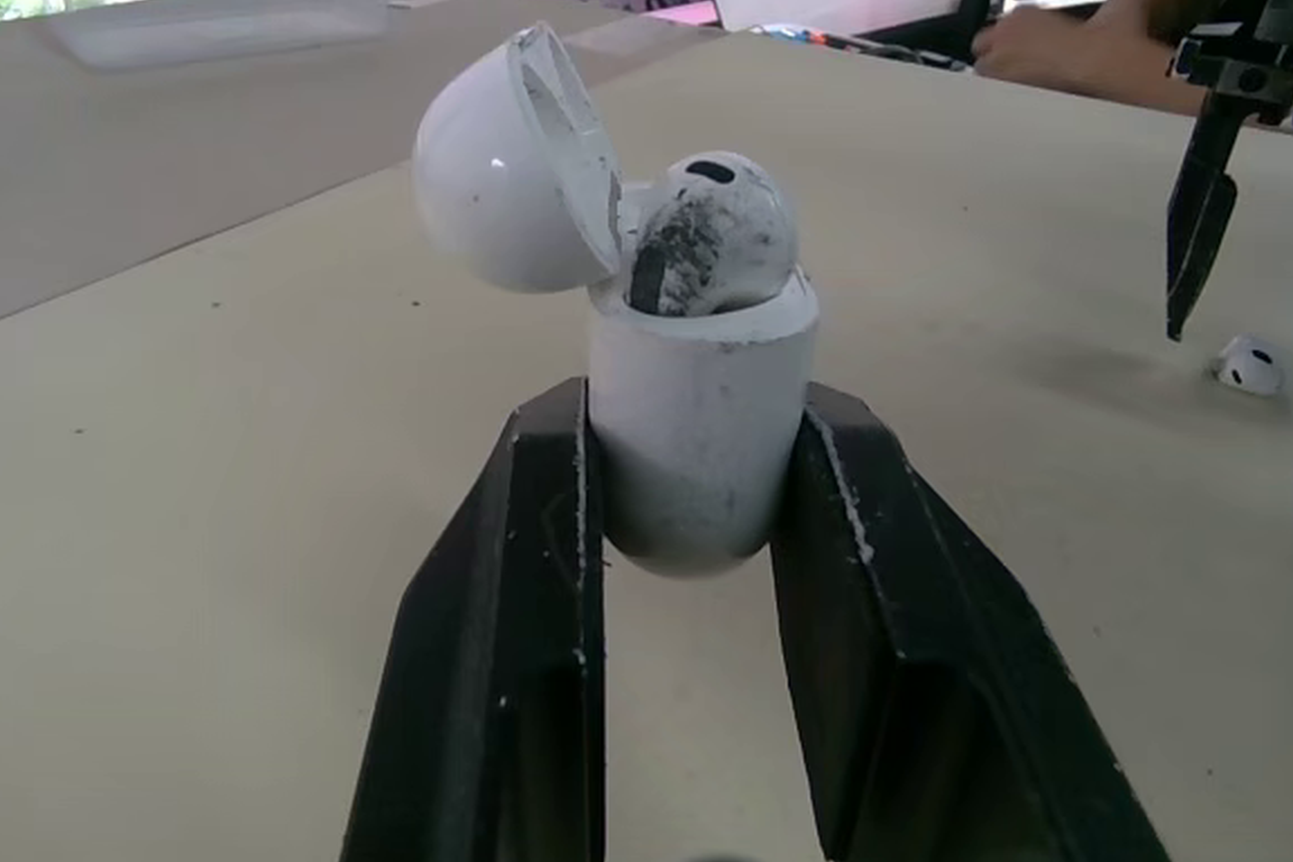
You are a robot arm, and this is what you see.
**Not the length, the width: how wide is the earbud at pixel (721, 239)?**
About 1.3cm, judging by the image.

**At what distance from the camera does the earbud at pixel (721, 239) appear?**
I'd say 7.2cm.

